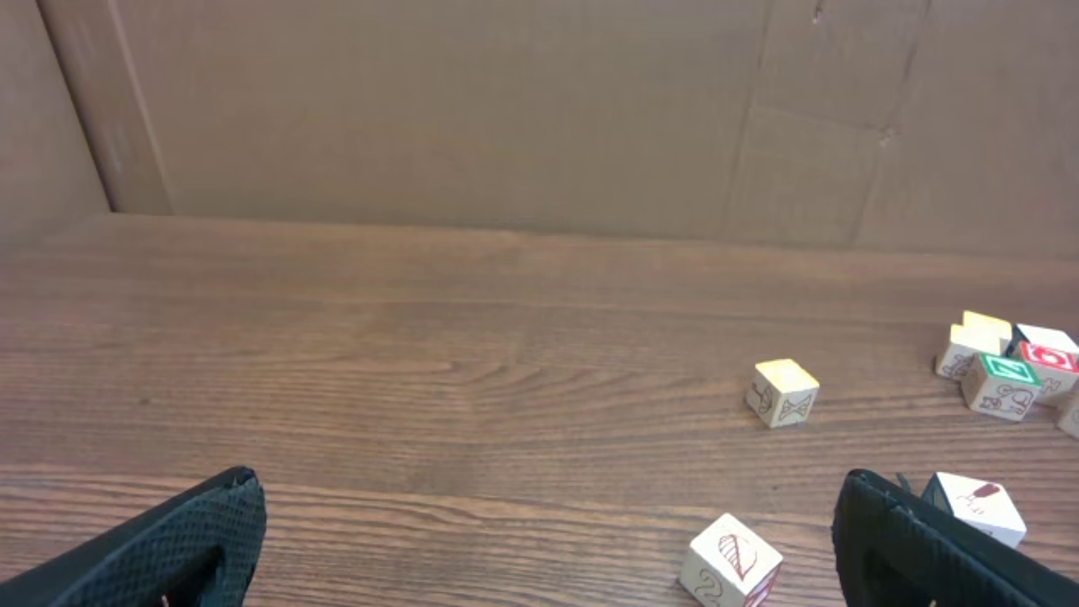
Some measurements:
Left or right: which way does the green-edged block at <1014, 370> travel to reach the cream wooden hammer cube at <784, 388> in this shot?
Left.
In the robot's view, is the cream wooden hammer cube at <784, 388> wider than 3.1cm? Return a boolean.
True
